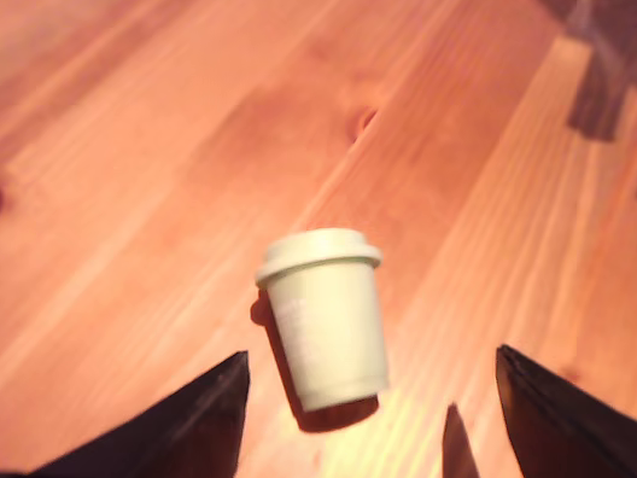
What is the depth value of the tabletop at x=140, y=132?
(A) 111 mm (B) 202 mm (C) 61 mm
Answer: (B)
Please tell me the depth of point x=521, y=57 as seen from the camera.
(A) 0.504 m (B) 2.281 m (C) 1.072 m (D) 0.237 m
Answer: (D)
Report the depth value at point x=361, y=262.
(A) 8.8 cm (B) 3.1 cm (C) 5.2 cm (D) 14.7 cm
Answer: (D)
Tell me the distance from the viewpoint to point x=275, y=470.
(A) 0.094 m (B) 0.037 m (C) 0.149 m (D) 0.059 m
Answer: (C)
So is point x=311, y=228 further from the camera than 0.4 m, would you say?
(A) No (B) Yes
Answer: (A)
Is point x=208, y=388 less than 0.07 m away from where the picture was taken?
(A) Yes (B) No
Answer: (B)
